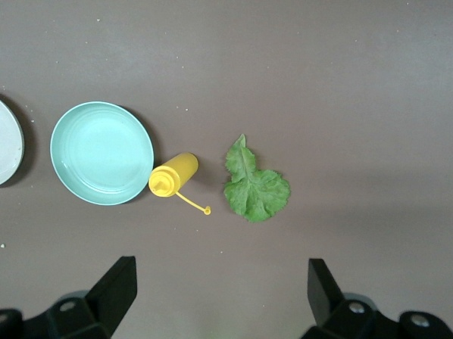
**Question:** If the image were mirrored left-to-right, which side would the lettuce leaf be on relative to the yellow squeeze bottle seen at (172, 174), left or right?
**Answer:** left

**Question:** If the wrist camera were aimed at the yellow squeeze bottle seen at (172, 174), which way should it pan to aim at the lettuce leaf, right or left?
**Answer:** right

